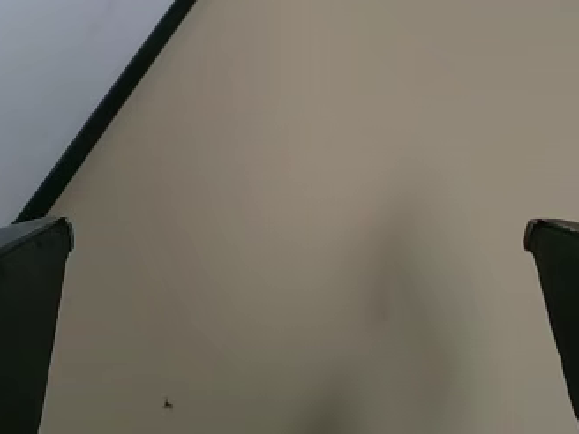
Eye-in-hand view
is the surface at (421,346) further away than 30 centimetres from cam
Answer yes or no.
No.
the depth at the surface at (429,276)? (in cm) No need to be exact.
About 16 centimetres.
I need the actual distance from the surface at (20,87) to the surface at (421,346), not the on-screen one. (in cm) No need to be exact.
About 10 centimetres.
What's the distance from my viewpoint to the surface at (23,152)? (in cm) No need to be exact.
About 15 centimetres.
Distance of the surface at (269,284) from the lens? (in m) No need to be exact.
About 0.15 metres.
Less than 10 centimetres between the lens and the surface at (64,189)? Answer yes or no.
No.
